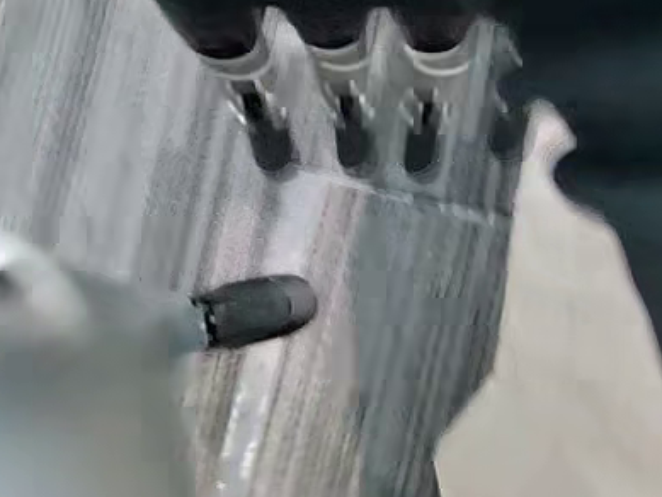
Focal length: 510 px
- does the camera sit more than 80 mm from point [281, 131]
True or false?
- True.
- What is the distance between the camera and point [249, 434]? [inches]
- 23 in or so.
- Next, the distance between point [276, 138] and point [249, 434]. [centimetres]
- The distance is about 48 cm.
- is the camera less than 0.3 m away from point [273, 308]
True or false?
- False.
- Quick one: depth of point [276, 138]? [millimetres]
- Point [276, 138] sits about 166 mm away.
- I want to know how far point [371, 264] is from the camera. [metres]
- Roughly 0.57 m.
